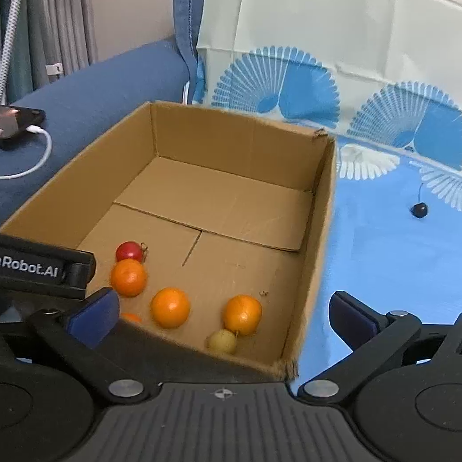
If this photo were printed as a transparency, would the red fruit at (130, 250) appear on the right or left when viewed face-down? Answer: Right
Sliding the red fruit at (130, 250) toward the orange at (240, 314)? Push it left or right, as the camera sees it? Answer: Right
